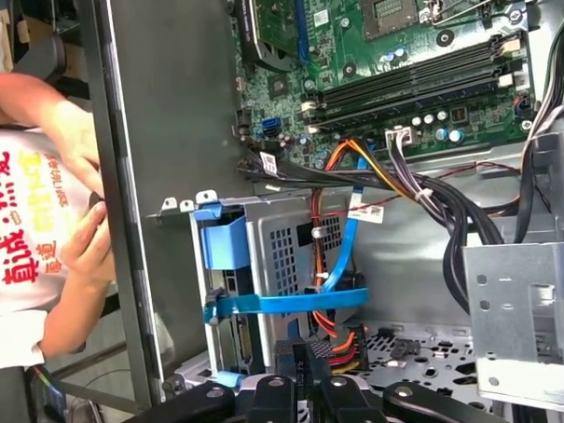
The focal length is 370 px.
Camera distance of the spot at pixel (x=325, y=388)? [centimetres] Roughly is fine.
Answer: The camera is 11 cm from the spot at pixel (x=325, y=388).
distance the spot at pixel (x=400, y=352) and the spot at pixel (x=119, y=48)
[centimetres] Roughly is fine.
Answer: About 29 cm, straight-line.
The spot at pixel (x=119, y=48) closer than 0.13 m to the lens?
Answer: no
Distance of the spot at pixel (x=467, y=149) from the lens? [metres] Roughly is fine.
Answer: Somewhere near 0.27 m.
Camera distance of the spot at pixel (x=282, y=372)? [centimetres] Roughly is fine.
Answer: It's roughly 13 cm from the lens.
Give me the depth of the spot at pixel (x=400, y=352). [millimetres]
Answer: The camera is 277 mm from the spot at pixel (x=400, y=352).
